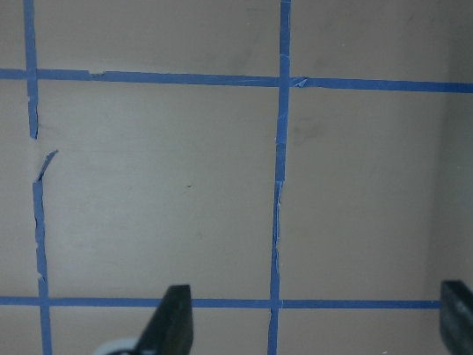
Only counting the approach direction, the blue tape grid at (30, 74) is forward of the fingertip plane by 24.7 centimetres.
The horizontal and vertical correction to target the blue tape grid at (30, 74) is 25.8 centimetres to the left and 9.9 centimetres up.
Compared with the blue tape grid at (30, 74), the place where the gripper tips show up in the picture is lower.
